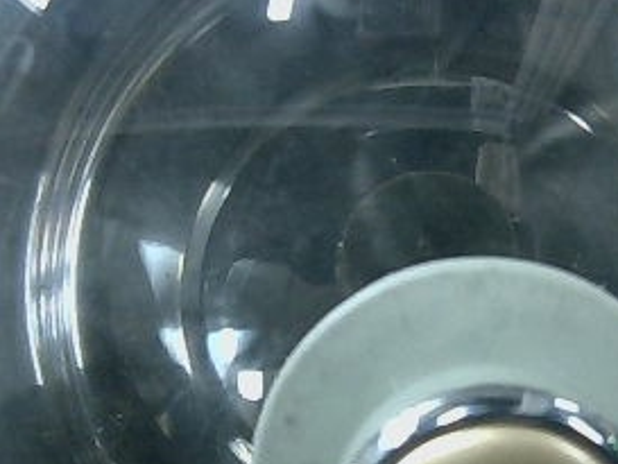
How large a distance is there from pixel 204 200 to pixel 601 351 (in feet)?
0.43

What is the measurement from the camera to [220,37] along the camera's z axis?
0.25 metres

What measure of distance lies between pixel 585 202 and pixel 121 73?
0.11 meters

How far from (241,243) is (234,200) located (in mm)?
11

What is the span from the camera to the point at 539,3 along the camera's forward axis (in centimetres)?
24.0

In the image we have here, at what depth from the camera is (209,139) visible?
26.1cm

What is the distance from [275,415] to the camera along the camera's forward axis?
160 mm

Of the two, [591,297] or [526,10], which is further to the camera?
[526,10]

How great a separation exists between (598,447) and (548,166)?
4.94 inches

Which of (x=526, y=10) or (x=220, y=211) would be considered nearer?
(x=526, y=10)

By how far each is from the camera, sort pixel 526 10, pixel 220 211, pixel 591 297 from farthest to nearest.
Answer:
pixel 220 211 > pixel 526 10 > pixel 591 297

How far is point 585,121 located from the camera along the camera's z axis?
0.25m

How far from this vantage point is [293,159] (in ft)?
0.86

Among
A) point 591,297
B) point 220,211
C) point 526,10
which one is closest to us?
point 591,297

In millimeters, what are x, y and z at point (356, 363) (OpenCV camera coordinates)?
(7, 20, 158)

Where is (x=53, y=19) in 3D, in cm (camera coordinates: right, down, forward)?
(-5.3, -4.4, 23.3)

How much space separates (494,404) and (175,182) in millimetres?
141

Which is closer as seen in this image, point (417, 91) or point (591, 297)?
point (591, 297)

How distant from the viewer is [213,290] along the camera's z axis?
27.1cm

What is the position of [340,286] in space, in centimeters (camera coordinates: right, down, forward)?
(0.8, 1.3, 26.1)

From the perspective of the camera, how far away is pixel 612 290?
0.25 meters

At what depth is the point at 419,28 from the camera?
0.812 ft

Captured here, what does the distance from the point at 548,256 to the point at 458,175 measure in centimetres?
2.9
